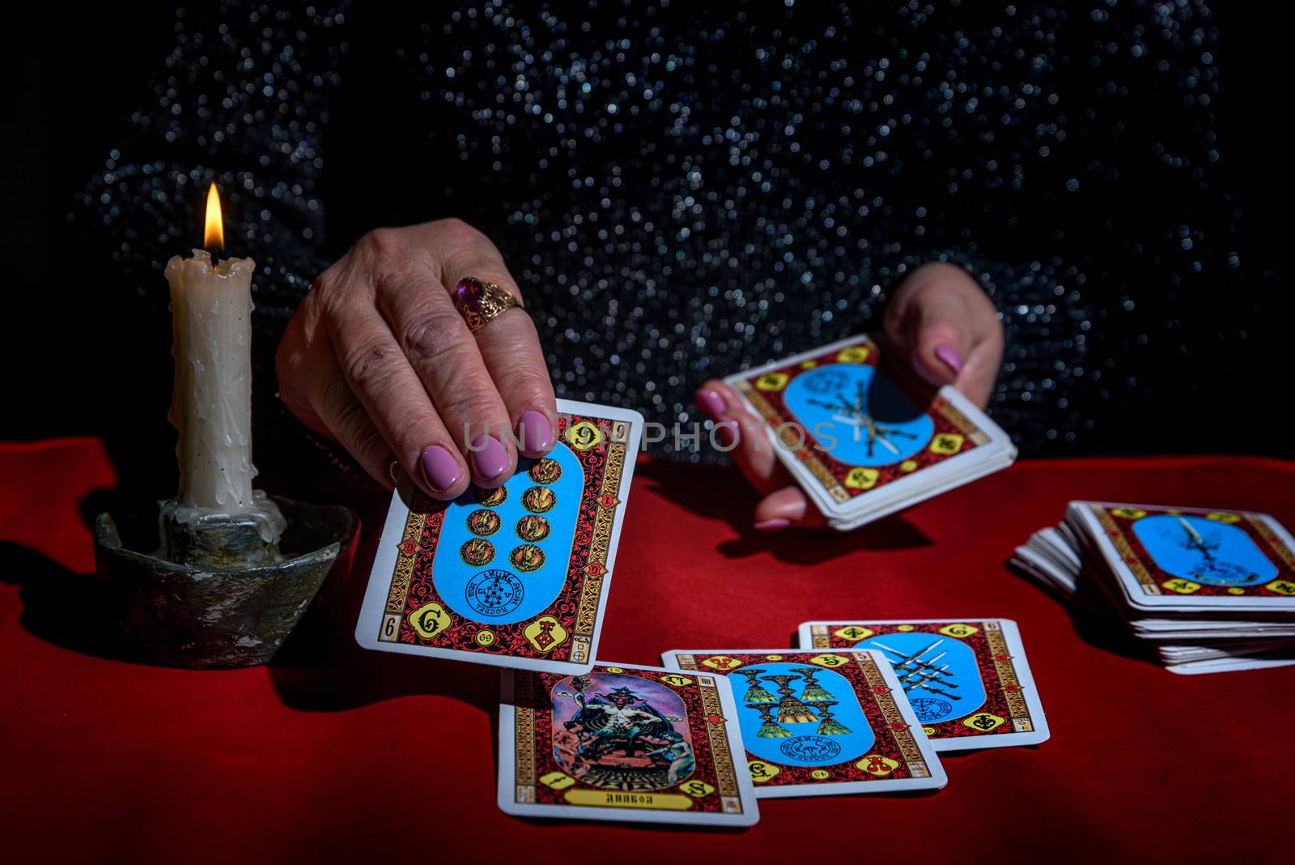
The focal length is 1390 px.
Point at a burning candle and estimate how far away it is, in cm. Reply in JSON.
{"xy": [213, 378], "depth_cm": 51.9}
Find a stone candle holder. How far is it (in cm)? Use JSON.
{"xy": [219, 581], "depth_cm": 52.3}
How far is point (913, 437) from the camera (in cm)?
76.7
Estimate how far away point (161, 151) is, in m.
0.752
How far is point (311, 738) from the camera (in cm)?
52.9
